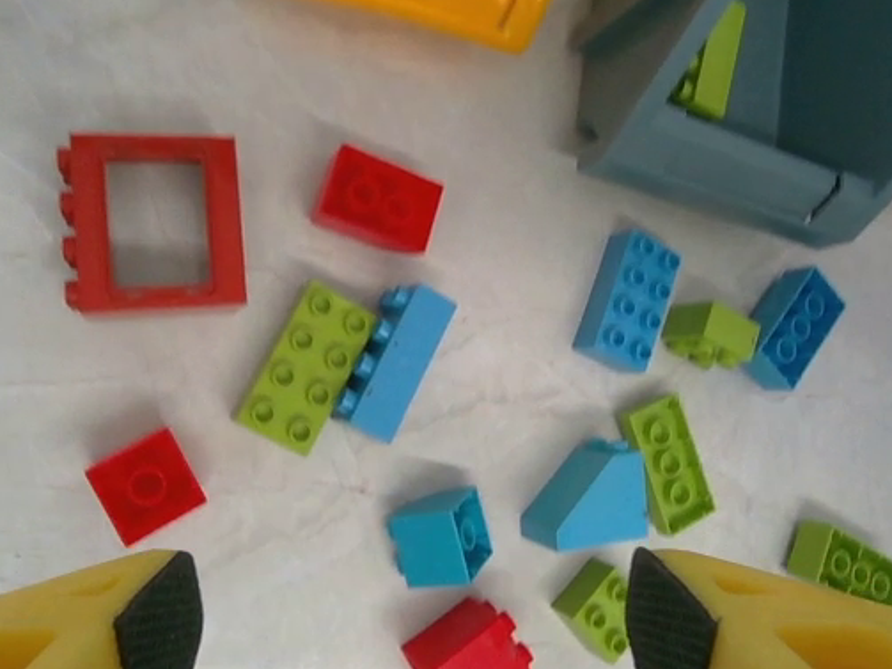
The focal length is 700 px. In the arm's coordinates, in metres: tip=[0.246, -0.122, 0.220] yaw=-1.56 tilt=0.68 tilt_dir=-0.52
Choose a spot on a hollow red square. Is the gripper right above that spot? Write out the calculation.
Hollow red square: pixel (151, 220)
Spot straight below the gripper: (220, 471)
Error right in the image ~ -0.029 m
Error up in the image ~ 0.099 m
Image right, in the arm's axes = (cos(yaw), sin(yaw)) = (cos(-1.56), sin(-1.56)) = (0.011, -1.000)
Image up, in the arm's axes = (-sin(yaw), cos(yaw)) = (1.000, 0.011)
Move = error right * image right + error up * image up = -0.029 * (0.011, -1.000) + 0.099 * (1.000, 0.011) = (0.099, 0.030) m
Target = tip + move = (0.246, -0.122) + (0.099, 0.030) = (0.345, -0.092) m
Distance to move = sqrt(0.099**2 + 0.030**2) = 0.103 m
Lined up (within 0.02 m)? 0.103 >= 0.02, so no
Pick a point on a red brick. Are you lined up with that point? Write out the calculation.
Red brick: pixel (469, 662)
Spot straight below the gripper: (220, 471)
Error right in the image ~ 0.094 m
Error up in the image ~ -0.077 m
Image right, in the arm's axes = (cos(yaw), sin(yaw)) = (cos(-1.56), sin(-1.56)) = (0.011, -1.000)
Image up, in the arm's axes = (-sin(yaw), cos(yaw)) = (1.000, 0.011)
Move = error right * image right + error up * image up = 0.094 * (0.011, -1.000) + (-0.077) * (1.000, 0.011) = (-0.076, -0.095) m
Target = tip + move = (0.246, -0.122) + (-0.076, -0.095) = (0.170, -0.217) m
Distance to move = sqrt((-0.076)**2 + (-0.095)**2) = 0.122 m
Lined up (within 0.02 m)? 0.122 >= 0.02, so no
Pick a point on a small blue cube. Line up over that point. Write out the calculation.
Small blue cube: pixel (440, 535)
Spot straight below the gripper: (220, 471)
Error right in the image ~ 0.084 m
Error up in the image ~ -0.027 m
Image right, in the arm's axes = (cos(yaw), sin(yaw)) = (cos(-1.56), sin(-1.56)) = (0.011, -1.000)
Image up, in the arm's axes = (-sin(yaw), cos(yaw)) = (1.000, 0.011)
Move = error right * image right + error up * image up = 0.084 * (0.011, -1.000) + (-0.027) * (1.000, 0.011) = (-0.026, -0.084) m
Target = tip + move = (0.246, -0.122) + (-0.026, -0.084) = (0.220, -0.206) m
Distance to move = sqrt((-0.026)**2 + (-0.084)**2) = 0.088 m
Already lined up (within 0.02 m)? 0.088 >= 0.02, so no
